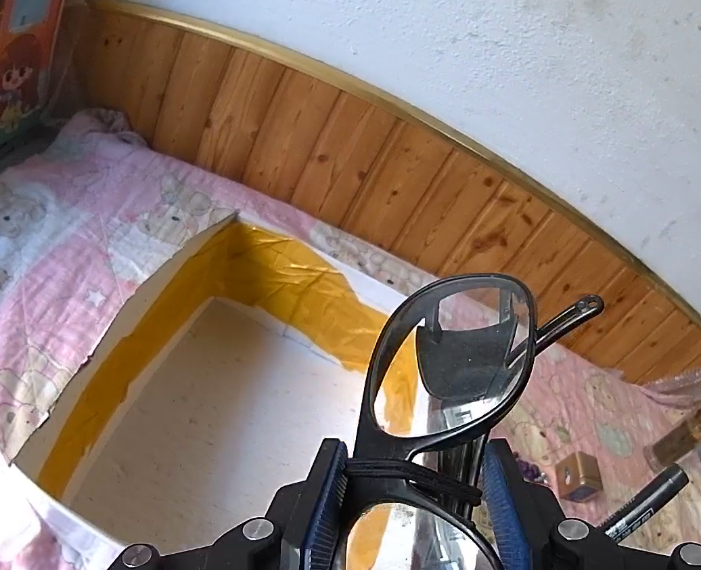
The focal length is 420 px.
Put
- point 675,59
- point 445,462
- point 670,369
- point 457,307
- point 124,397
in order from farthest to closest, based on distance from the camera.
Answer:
point 670,369 > point 675,59 > point 124,397 > point 457,307 > point 445,462

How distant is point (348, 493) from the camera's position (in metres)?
0.104

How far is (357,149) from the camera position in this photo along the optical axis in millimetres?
601

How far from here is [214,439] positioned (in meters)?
0.333

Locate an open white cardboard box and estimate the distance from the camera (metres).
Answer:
(100, 380), 0.251 metres

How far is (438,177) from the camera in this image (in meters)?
0.605

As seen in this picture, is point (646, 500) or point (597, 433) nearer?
point (646, 500)

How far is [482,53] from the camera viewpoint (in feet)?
1.628

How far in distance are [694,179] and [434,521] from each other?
73.2cm

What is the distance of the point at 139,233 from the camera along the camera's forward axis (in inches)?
18.93

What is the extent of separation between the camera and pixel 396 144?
589mm

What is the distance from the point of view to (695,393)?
27.67 inches

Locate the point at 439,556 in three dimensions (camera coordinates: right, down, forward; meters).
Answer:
(0.021, 0.068, 0.088)

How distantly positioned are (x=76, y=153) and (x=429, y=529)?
693mm

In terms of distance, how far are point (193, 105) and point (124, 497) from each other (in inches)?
21.87

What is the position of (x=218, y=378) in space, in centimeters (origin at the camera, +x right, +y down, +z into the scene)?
(-12.9, 8.6, 38.2)

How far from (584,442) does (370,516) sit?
59.5 centimetres

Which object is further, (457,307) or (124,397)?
(124,397)
